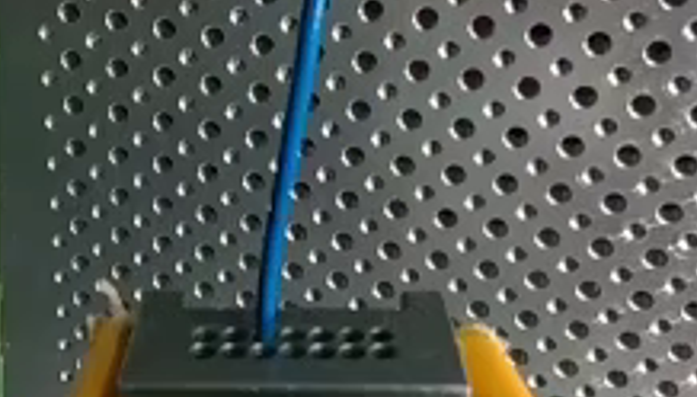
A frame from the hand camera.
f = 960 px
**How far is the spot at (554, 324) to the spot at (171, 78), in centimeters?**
About 18.8 centimeters.

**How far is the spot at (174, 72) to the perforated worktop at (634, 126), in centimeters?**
About 17.6 centimeters.

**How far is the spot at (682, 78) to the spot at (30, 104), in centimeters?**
About 25.7 centimeters.

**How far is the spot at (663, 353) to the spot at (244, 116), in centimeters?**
About 19.5 centimeters.

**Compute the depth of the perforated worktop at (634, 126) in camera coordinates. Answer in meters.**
About 0.358 meters.

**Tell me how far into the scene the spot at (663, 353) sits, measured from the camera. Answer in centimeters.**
About 40.1 centimeters.

